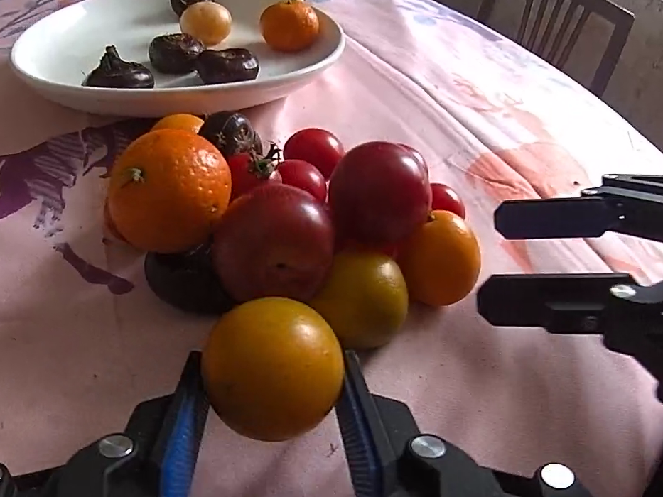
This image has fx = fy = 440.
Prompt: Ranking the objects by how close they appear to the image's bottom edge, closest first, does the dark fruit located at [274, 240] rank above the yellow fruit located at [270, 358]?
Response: no

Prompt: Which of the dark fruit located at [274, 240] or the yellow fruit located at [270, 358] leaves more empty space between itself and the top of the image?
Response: the yellow fruit

